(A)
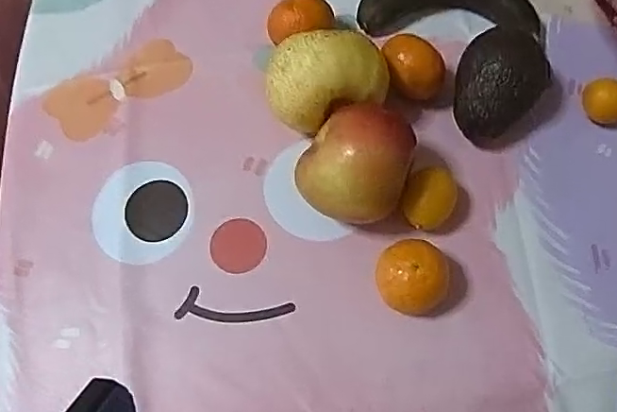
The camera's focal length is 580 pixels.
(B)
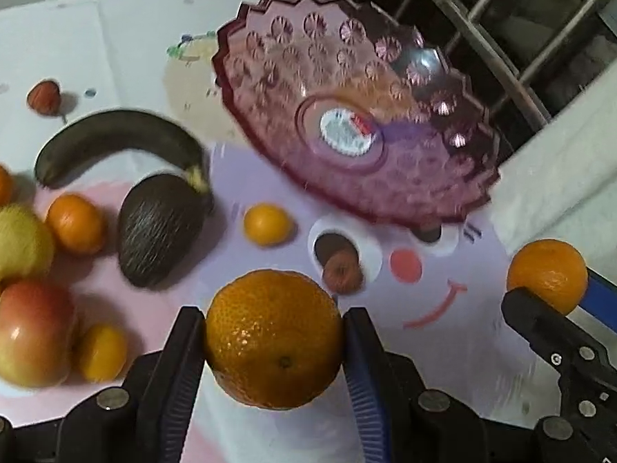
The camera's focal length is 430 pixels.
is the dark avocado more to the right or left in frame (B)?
Left
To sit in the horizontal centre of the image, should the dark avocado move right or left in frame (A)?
Left
